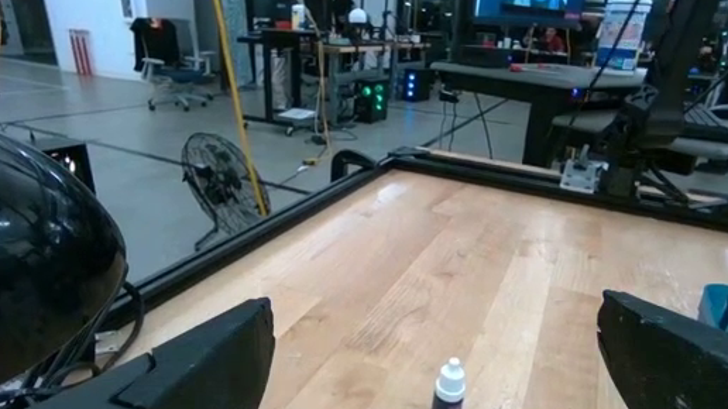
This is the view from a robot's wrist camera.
[request] Point (477,85) is less than 30 inches from camera, true? (Y/N)
[reply] N
[request] is point (308,281) more distant from the lens than point (624,310)
(Y/N)
[reply] Y
[request] Could you estimate how far point (130,140) is from the camera?
[reply] Roughly 134.4 inches from the viewpoint.
[request] Find the depth of point (555,83).
[reply] It's 38.5 inches away.
[request] What's the 3D distance point (126,4) to point (215,59)?
[reply] Just about 37.9 inches.
[request] What distance is point (215,59) from the camera at?
[reply] Close to 186.5 inches.
[request] Distance from camera to point (126,4): does it exceed 440 inches? (Y/N)
[reply] N
